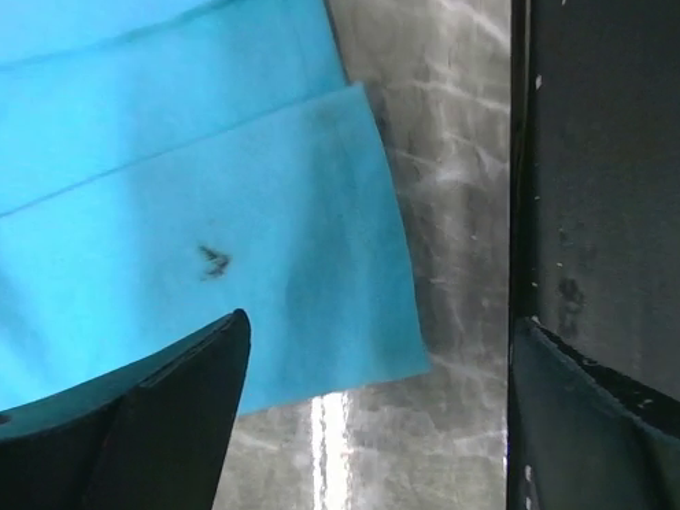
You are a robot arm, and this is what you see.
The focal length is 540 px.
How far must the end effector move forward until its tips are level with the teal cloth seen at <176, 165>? 6.2 cm
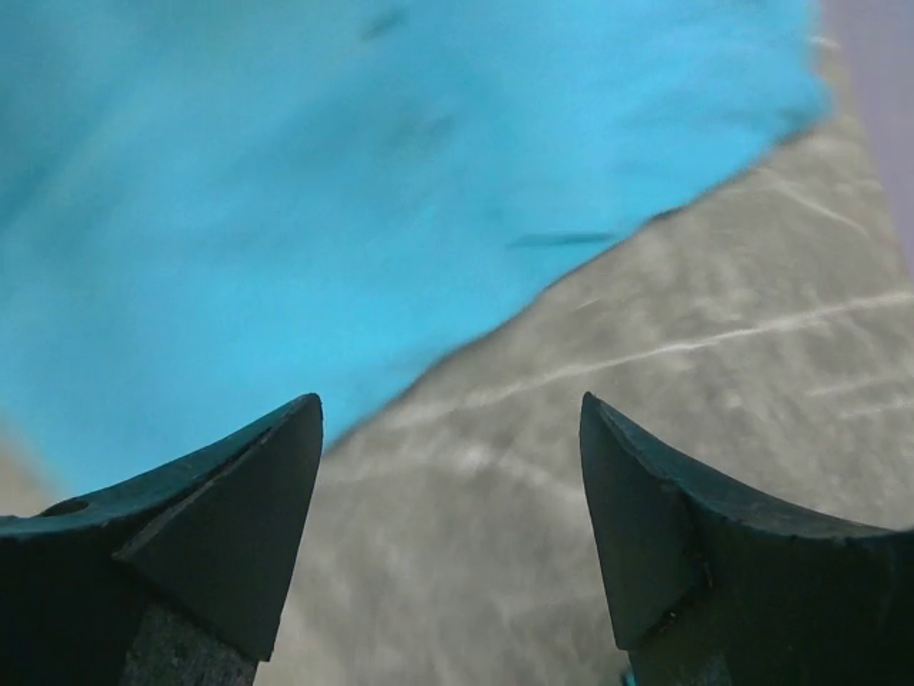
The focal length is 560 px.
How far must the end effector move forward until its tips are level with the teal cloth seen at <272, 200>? 11.6 cm
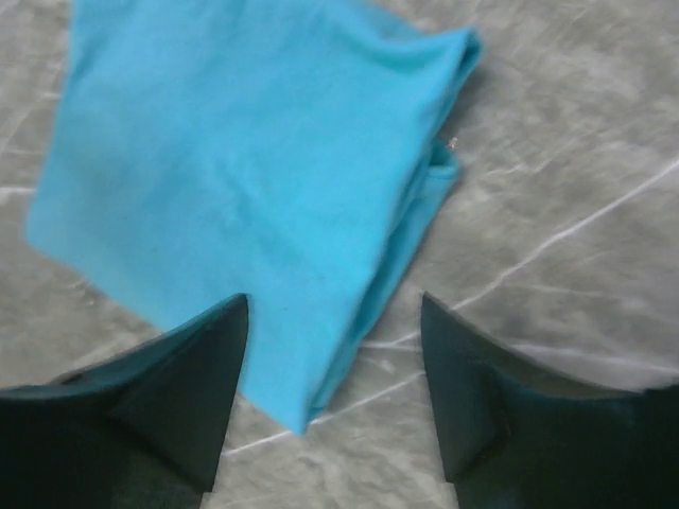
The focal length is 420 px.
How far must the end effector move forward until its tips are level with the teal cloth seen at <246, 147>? 10.9 cm
